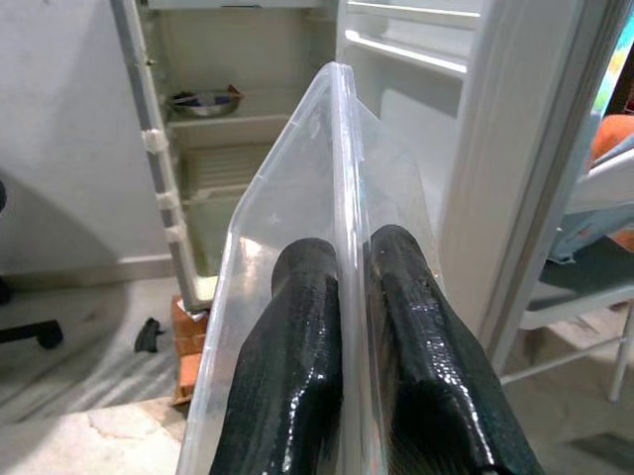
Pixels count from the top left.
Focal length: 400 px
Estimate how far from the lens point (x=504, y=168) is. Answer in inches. I'd say 15.4 inches.
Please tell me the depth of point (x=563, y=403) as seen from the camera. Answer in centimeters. Its depth is about 95.7 centimeters.
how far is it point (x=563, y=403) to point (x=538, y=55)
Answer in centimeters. Best guess: 92.8 centimeters.
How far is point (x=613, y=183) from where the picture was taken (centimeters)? About 54.5 centimeters.
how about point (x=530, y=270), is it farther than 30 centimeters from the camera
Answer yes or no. Yes
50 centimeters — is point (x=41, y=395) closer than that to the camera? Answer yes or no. No
